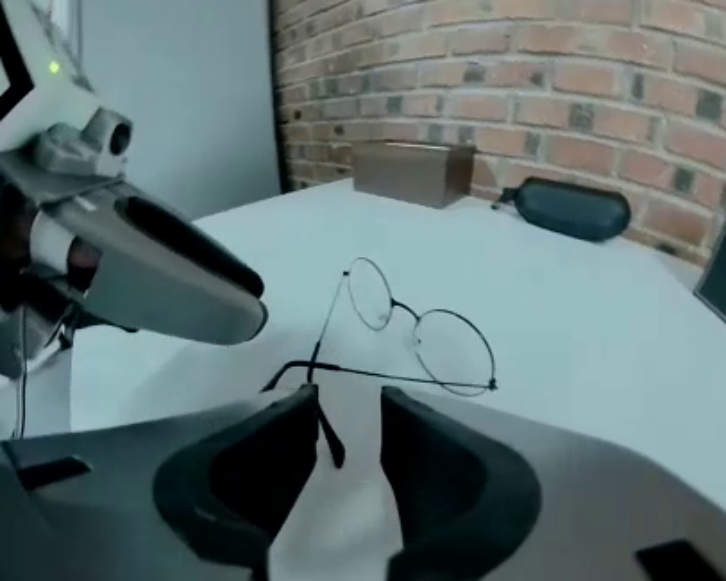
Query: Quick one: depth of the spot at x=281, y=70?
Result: 64.7 cm.
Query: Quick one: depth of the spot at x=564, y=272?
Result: 26.0 cm.
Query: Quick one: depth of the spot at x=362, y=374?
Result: 18.0 cm.
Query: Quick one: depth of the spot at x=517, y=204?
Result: 35.6 cm.
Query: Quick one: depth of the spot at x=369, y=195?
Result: 48.4 cm.
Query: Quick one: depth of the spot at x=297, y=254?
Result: 31.1 cm.
